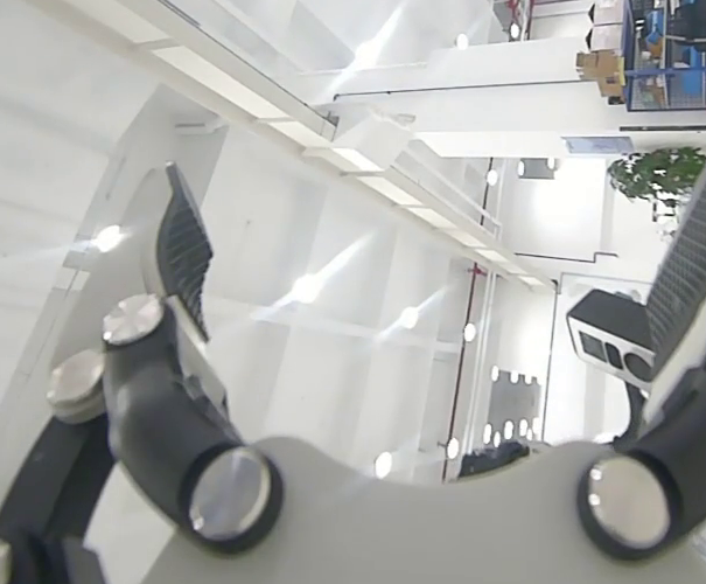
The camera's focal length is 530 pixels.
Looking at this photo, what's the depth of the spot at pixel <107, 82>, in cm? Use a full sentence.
The distance from the camera to the spot at pixel <107, 82> is 453.6 cm.
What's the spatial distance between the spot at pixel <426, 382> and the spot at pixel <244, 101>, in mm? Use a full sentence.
The spot at pixel <244, 101> lies at a distance from the spot at pixel <426, 382> of about 4148 mm.
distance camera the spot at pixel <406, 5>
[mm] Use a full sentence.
From where the picture was taken, the spot at pixel <406, 5> is about 5908 mm away.
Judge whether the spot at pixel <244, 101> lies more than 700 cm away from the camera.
no
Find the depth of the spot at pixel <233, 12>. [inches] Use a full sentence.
The spot at pixel <233, 12> is at a depth of 177.1 in.
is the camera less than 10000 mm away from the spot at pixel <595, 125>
yes
